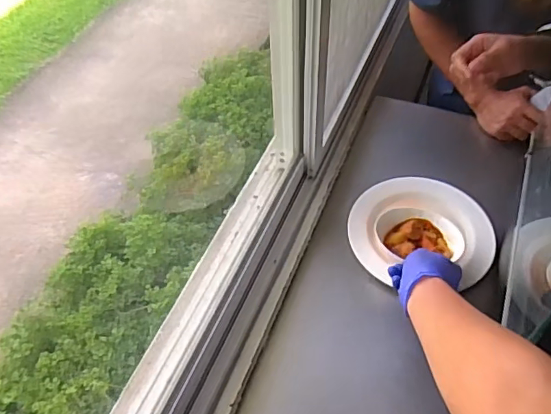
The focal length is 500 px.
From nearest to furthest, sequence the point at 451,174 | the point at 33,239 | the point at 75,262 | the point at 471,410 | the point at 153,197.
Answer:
the point at 471,410, the point at 451,174, the point at 75,262, the point at 153,197, the point at 33,239

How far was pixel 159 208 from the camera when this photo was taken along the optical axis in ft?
7.05

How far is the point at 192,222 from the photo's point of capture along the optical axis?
2.09 m

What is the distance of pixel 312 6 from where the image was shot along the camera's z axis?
0.65m

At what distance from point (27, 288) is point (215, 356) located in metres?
1.95

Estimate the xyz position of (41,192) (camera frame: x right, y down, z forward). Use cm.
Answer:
(-120.1, -7.2, 256.7)

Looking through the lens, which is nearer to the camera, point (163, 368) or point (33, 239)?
point (163, 368)

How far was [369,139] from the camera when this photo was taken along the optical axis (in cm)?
103.6

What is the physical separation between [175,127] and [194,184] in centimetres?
29.2

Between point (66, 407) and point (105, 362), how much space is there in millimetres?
171

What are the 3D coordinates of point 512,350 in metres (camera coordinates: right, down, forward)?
(0.201, 0.122, 0.425)

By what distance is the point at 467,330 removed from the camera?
0.49 m

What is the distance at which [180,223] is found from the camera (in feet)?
6.82

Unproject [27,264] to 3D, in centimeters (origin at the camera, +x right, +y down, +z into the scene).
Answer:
(-115.9, 26.8, 234.0)

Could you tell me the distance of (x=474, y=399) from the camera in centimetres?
41.5

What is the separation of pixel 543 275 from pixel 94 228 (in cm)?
160.1

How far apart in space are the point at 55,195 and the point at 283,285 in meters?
2.12

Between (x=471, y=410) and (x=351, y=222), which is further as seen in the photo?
(x=351, y=222)

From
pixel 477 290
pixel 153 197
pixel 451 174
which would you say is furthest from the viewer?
pixel 153 197

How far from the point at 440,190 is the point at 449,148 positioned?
172 millimetres

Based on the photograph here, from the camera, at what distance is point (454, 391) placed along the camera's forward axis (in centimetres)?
45.0

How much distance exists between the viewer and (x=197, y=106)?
91.16 inches

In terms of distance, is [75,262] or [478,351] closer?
[478,351]
